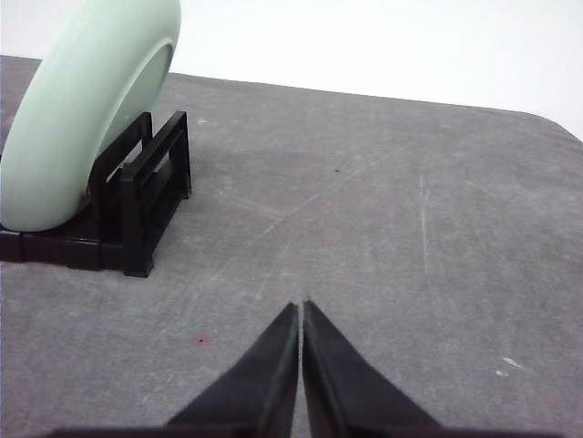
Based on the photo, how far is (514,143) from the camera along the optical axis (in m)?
0.581

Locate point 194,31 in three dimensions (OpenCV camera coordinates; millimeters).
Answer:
(-165, -293, 653)

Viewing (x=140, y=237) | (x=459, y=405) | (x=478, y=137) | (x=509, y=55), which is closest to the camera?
(x=459, y=405)

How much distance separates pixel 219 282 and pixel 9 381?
5.06 inches

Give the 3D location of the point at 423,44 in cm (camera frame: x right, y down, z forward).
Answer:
(19.1, -26.8, 64.0)

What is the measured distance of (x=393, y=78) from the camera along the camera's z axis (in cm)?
66.8

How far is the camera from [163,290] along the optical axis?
280mm

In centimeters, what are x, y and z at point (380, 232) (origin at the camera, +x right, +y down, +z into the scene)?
(7.2, 1.3, 36.4)

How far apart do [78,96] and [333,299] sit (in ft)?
0.644

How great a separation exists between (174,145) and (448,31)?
490 mm

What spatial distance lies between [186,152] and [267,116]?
0.235 meters

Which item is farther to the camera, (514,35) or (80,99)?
(514,35)

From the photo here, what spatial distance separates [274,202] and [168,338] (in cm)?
17.4

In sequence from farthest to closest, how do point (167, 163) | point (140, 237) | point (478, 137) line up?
point (478, 137)
point (167, 163)
point (140, 237)

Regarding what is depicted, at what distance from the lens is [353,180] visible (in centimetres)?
44.1

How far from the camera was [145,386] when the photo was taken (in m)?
0.221

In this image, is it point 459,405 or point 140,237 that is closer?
point 459,405

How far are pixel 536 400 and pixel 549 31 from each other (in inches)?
23.21

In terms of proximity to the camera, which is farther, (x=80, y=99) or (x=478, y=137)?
(x=478, y=137)

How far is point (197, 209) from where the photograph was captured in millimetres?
365

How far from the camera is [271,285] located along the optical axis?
295 mm

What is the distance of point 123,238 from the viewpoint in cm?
27.3

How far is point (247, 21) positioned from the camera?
64.0 centimetres
